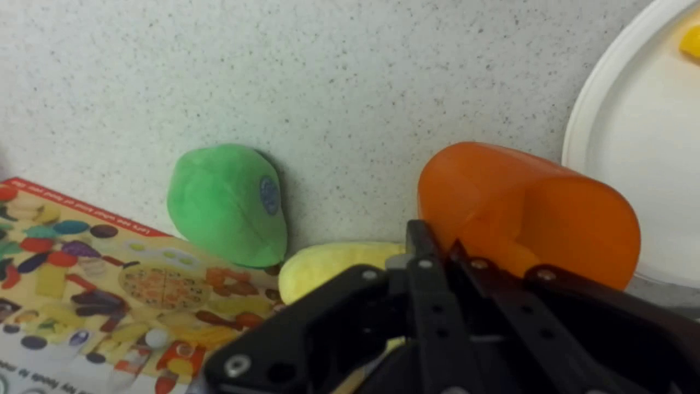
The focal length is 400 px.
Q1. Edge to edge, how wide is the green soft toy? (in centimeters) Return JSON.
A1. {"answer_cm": 6.2}

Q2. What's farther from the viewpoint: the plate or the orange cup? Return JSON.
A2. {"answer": "plate"}

